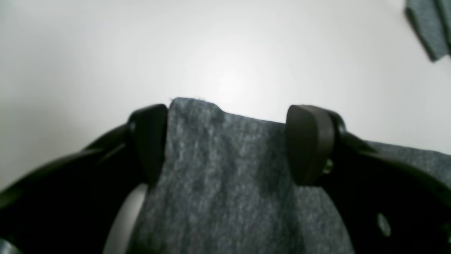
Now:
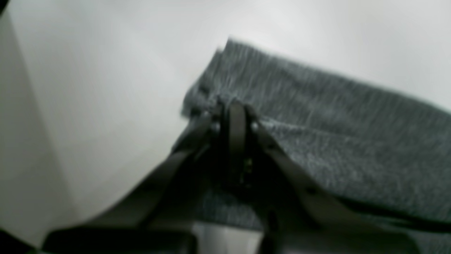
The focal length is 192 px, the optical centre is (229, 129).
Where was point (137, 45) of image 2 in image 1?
out of view
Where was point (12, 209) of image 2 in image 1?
out of view
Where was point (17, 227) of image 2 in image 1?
out of view
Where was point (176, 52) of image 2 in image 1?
out of view
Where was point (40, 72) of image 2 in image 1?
out of view
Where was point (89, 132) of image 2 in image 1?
out of view
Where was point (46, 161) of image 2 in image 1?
out of view
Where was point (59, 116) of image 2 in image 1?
out of view
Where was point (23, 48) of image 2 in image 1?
out of view
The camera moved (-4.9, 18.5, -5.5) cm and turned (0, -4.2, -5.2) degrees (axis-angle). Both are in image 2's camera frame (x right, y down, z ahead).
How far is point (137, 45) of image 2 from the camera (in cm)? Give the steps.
In image 1: out of view, so can't triangulate
Depth by eye ≈ 16.6 cm
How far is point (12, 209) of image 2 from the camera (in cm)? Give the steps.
In image 1: out of view, so can't triangulate
Depth by eye ≈ 14.8 cm
